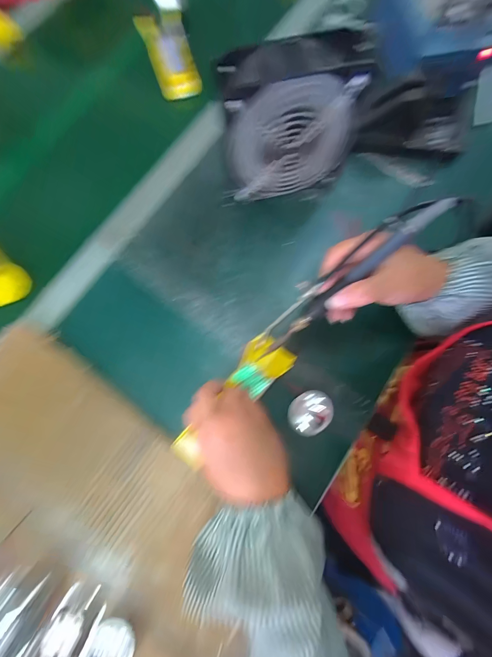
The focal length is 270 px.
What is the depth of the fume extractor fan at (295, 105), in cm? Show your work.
Edges: (294, 37), (294, 193)
True size ≈ 18.5 cm
Apparent size = 193 − 37 = 156 px
Depth = focal length × true size ÷ apparent size = 270 × 18.5 ÷ 156 = 32.0 cm
